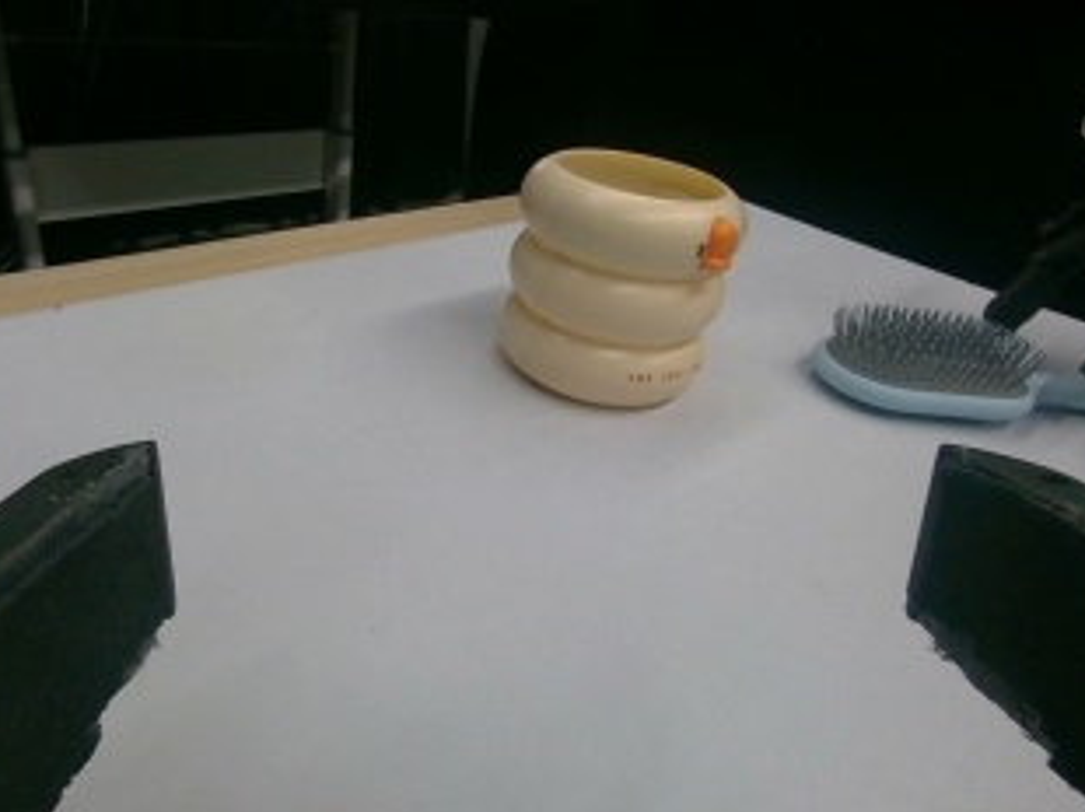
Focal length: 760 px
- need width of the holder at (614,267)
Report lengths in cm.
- 9.8 centimetres
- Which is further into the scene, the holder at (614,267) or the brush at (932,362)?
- the brush
